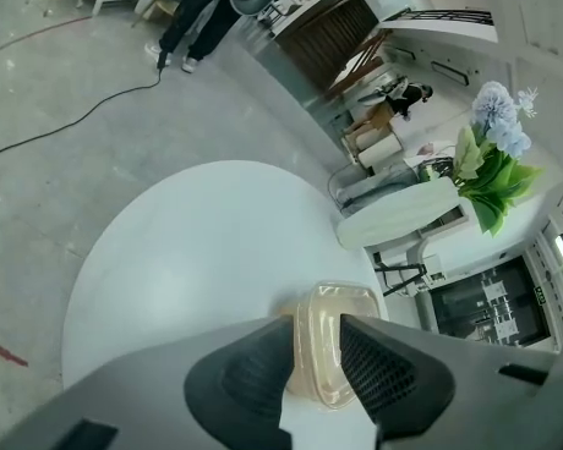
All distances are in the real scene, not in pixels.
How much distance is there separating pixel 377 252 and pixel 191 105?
8.497 ft

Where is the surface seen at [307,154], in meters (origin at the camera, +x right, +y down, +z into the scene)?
(0.294, -0.838, 2.105)

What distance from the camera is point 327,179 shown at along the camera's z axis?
2243mm

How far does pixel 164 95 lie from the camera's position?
100.7cm

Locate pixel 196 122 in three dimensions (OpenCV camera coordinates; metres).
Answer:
(-0.587, -0.674, 1.136)

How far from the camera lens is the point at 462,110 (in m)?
1.974

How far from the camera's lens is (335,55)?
3.139 m

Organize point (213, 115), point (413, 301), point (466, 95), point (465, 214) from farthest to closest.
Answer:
point (413, 301), point (466, 95), point (465, 214), point (213, 115)

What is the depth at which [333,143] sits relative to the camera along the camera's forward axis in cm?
206.6

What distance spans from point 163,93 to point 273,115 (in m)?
1.136

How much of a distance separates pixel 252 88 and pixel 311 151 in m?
0.973

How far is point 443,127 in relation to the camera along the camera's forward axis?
7.166 feet

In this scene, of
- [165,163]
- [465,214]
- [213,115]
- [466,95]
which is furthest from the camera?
[466,95]

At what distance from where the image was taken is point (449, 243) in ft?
5.789

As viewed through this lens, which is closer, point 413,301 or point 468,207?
point 468,207

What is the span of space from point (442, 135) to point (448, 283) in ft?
10.863

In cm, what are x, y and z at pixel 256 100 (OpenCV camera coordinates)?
(-29.5, -126.7, 172.2)

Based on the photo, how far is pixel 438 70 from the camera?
7.134ft

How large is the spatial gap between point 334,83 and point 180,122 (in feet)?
12.184

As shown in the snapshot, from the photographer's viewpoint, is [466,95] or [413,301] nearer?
[466,95]

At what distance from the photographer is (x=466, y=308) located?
2.747 meters

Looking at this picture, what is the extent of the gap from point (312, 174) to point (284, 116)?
70.1cm

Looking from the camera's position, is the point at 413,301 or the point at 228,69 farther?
the point at 413,301
